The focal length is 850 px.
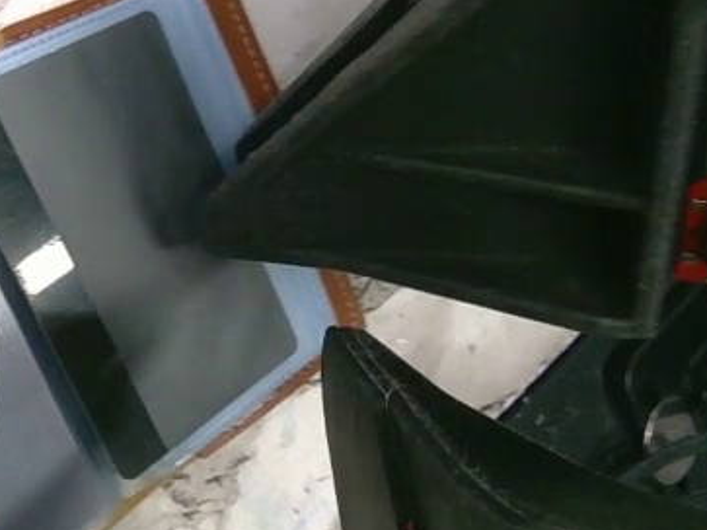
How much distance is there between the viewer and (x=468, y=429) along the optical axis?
3.95 inches

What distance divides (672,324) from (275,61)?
17.6 cm

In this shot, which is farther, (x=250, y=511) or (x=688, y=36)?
(x=250, y=511)

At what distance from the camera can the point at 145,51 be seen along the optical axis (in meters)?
0.17

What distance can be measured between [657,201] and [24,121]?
0.360 feet

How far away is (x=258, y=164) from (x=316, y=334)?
0.208ft

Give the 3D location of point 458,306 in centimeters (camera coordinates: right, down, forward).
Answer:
(2.9, 1.2, 25.2)

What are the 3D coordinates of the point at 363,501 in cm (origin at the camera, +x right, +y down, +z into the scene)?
(0.1, 3.3, 12.0)

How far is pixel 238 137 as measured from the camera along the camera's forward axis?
0.615 feet

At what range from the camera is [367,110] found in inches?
5.69

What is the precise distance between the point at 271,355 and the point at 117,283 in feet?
0.15

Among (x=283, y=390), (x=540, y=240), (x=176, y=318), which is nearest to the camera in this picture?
(x=540, y=240)

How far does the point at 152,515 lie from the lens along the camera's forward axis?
0.619 feet

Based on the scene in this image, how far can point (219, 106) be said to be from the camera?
7.23 inches

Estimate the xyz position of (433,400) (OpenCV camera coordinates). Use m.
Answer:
(0.009, 0.017, 0.109)

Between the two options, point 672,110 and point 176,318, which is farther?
point 176,318

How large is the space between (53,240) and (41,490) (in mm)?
49

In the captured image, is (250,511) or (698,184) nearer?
(698,184)

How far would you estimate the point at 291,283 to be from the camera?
20.0 centimetres

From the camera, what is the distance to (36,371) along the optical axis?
0.15 m

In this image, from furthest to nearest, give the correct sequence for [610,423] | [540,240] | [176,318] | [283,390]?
[610,423] > [283,390] > [176,318] > [540,240]

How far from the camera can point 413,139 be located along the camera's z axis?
0.15 meters

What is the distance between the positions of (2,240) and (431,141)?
0.263ft
